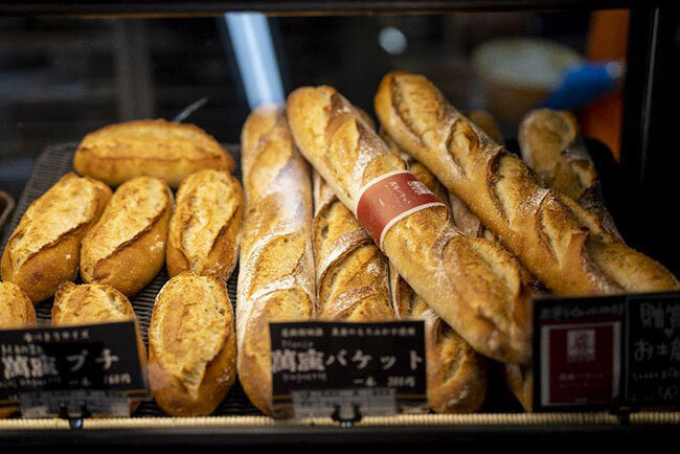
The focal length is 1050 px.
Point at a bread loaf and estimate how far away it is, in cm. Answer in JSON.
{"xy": [272, 247], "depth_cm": 101.9}
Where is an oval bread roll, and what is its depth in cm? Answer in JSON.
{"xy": [149, 153], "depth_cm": 114.3}
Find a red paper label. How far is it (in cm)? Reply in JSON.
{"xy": [391, 202], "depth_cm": 99.0}
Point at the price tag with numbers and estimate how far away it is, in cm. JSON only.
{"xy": [347, 369], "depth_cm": 84.3}
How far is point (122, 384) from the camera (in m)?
0.850
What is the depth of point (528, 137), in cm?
116.9
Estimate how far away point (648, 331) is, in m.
0.828
